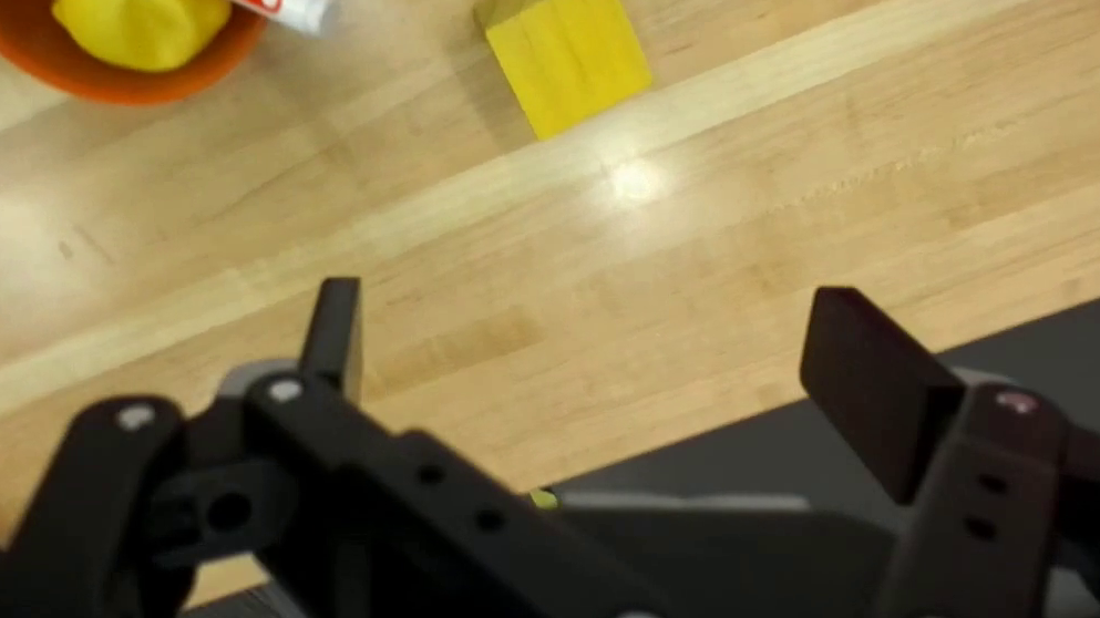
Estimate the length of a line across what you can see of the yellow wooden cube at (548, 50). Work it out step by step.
Physical size ≈ 5.1 cm
Edges: (503, 73), (625, 12)
Apparent size = √((625 − 503)² + (73 − 12)²) = 136 px
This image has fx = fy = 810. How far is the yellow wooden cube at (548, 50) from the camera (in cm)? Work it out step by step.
Depth = focal length × physical size / apparent size = 810 × 5.1 / 136 = 30.4 cm
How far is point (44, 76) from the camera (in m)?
0.299
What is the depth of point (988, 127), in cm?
39.0
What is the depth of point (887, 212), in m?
0.407
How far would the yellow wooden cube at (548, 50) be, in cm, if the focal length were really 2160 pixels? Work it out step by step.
Depth = focal length × physical size / apparent size = 2160 × 5.1 / 136 = 81.0 cm
